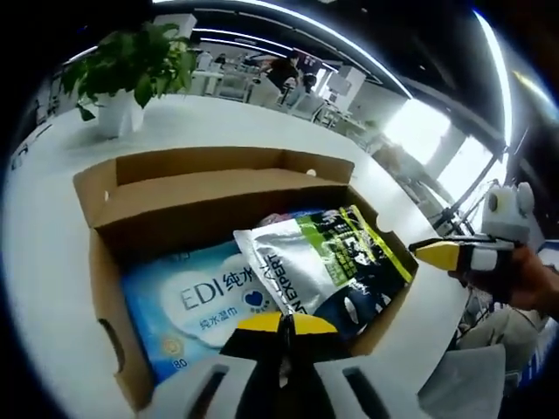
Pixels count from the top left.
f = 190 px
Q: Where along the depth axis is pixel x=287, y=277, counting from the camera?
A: About 129 millimeters
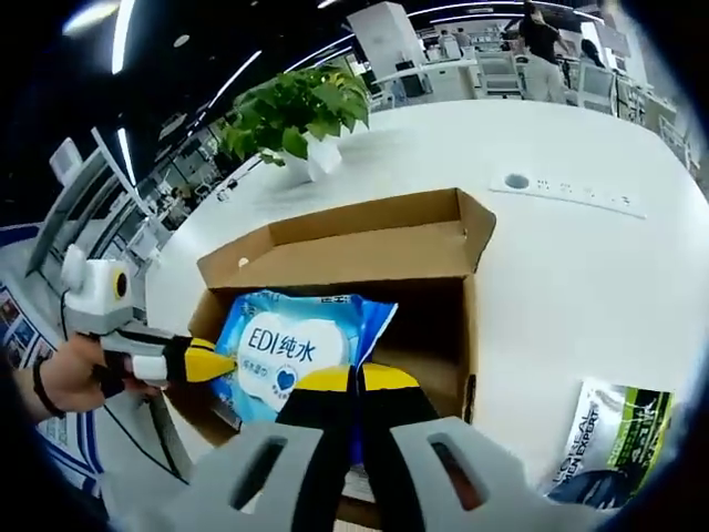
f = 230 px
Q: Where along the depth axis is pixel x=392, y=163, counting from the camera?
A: About 459 millimeters
